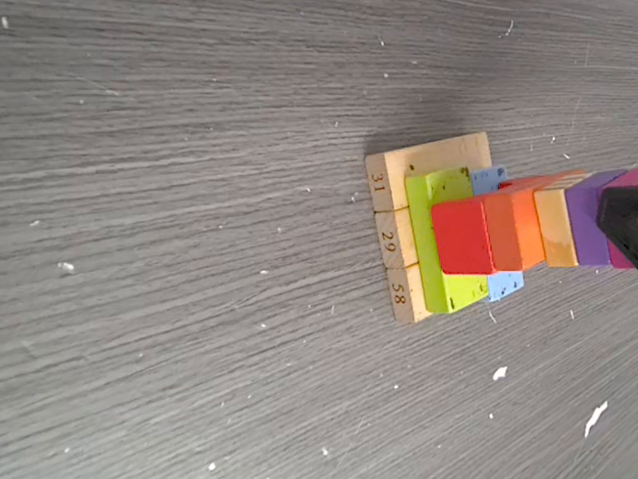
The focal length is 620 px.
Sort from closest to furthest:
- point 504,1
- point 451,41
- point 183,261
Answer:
point 183,261 < point 451,41 < point 504,1

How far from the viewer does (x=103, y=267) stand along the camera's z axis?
21.8 cm

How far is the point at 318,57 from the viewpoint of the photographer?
0.885 ft

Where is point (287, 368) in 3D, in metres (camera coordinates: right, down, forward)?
(-0.009, 0.048, 0.256)

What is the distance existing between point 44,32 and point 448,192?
160 mm

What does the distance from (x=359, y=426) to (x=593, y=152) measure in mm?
255

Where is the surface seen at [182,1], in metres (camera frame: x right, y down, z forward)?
(-0.046, -0.081, 0.237)

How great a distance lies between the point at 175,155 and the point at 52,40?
0.049m

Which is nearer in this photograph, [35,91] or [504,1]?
[35,91]

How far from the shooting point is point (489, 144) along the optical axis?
336 millimetres

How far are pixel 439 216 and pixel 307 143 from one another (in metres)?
0.063

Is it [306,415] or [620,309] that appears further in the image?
[620,309]

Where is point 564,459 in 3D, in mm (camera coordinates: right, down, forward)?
(157, 129, 369)

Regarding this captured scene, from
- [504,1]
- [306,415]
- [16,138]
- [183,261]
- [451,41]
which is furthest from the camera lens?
[504,1]

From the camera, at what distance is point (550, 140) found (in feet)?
1.220

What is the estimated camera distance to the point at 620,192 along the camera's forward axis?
0.200m

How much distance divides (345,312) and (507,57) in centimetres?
18.0

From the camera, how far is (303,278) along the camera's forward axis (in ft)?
0.860

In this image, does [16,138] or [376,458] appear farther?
[376,458]

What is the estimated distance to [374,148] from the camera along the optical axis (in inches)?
11.30

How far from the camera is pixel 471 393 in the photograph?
1.051 ft

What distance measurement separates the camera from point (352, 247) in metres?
0.277

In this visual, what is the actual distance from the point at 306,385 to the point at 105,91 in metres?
0.127
